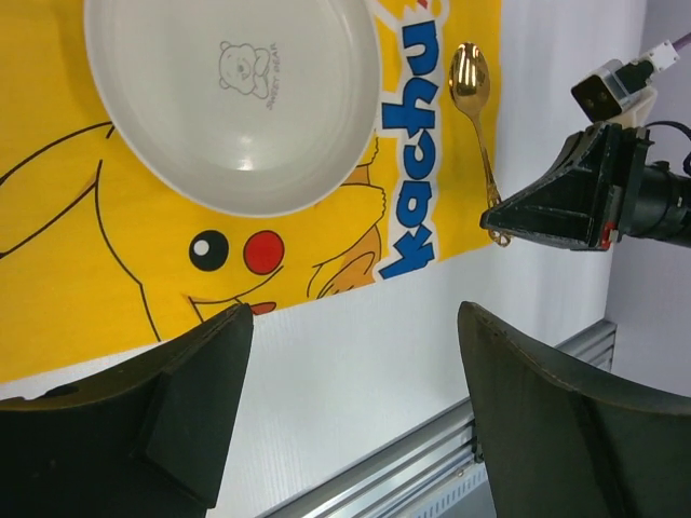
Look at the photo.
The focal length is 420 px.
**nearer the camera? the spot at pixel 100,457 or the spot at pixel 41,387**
The spot at pixel 100,457.

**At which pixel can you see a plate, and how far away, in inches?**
232,98, 11.2 inches

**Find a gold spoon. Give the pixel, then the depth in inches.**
470,84, 16.4 inches

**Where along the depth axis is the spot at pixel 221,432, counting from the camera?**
Approx. 4.6 inches.

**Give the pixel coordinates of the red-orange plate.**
I can't spot any red-orange plate.

